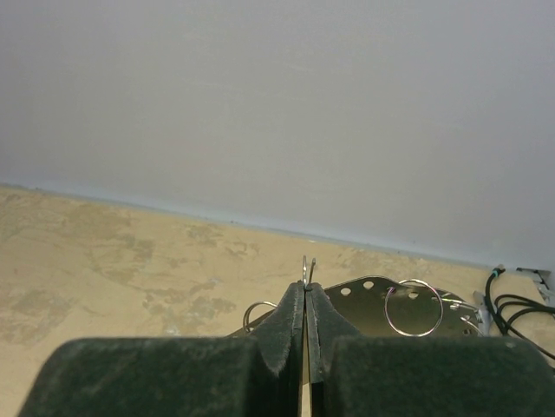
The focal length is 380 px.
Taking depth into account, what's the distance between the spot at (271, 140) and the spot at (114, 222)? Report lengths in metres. Approximately 0.310 m
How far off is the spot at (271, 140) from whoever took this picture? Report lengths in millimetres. Approximately 637 mm
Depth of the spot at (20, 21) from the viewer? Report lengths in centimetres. Approximately 60.9 cm
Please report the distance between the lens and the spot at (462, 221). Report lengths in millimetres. Approximately 654 mm
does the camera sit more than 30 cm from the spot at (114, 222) Yep
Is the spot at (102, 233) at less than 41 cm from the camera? Nope
